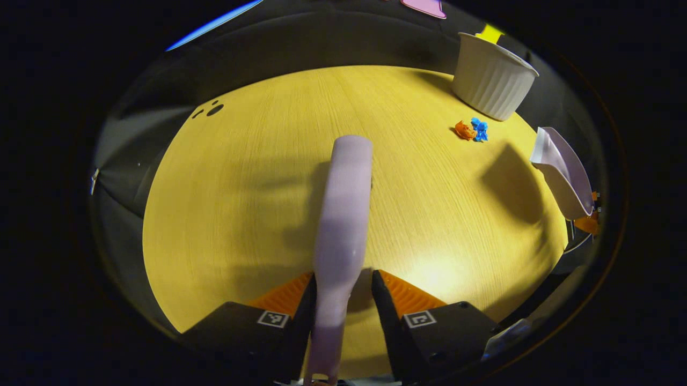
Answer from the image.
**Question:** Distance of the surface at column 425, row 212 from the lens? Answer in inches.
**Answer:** 6.3

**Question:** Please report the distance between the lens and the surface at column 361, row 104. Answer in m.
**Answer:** 0.233

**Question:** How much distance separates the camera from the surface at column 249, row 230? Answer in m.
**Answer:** 0.154

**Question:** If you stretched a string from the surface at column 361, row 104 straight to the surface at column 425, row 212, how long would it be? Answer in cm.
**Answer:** 20.5

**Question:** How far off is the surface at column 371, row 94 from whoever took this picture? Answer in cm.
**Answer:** 25.0

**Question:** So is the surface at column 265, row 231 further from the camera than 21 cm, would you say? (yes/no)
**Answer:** No

